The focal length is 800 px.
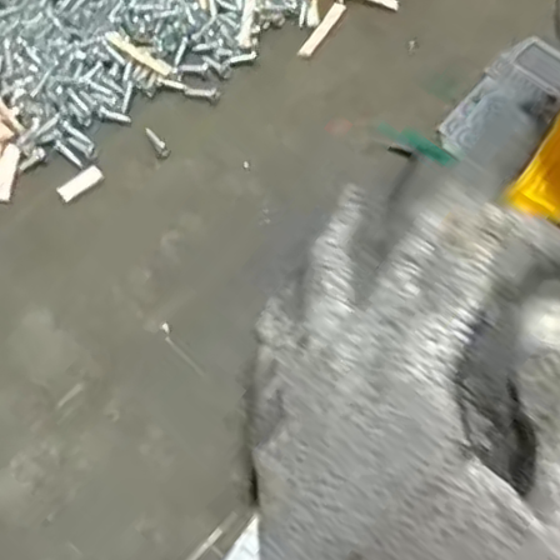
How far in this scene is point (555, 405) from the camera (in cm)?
17.5

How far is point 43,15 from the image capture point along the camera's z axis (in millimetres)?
322

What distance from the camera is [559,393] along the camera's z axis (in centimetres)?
17.5

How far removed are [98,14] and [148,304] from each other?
0.425ft

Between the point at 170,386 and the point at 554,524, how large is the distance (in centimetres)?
13.9

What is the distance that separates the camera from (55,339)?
0.272 metres

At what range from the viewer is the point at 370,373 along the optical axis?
0.603 ft

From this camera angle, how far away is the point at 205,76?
320 mm

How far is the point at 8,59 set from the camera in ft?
1.020

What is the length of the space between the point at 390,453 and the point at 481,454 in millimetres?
18

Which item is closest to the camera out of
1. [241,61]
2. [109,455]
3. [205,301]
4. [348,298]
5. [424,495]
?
[424,495]

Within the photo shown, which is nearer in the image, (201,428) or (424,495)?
(424,495)

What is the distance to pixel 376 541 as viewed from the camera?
0.575 feet

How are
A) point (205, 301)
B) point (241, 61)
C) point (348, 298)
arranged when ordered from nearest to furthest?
point (348, 298) < point (205, 301) < point (241, 61)

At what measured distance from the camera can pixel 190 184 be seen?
0.302m

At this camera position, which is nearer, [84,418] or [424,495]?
[424,495]

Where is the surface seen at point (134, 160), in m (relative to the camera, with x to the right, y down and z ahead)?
(-0.057, -0.047, 0.304)

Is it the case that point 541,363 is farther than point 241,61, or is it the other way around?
point 241,61

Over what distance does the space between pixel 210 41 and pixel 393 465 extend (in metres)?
0.209

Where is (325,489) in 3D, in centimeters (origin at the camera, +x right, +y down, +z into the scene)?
(1.0, 4.7, 18.8)

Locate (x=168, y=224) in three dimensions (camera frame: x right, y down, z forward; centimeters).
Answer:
(-4.3, -2.1, 29.7)

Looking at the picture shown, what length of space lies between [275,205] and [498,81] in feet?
0.349

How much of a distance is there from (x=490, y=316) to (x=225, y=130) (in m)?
0.163
